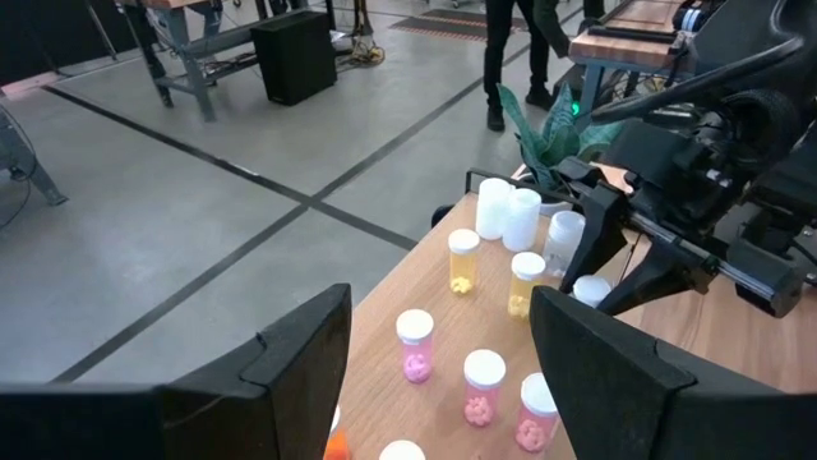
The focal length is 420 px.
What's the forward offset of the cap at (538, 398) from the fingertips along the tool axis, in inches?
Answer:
The cap at (538, 398): 4.5 in.
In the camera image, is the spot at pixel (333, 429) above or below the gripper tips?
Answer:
The spot at pixel (333, 429) appears below the gripper tips in the camera image.
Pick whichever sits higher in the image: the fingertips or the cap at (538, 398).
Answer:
The fingertips are higher in the image.
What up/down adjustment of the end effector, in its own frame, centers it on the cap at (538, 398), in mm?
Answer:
Shift 132 mm down.
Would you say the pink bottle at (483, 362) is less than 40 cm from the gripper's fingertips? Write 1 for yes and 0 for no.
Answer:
1
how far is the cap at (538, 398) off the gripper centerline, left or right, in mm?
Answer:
Should be 70 mm to the right.
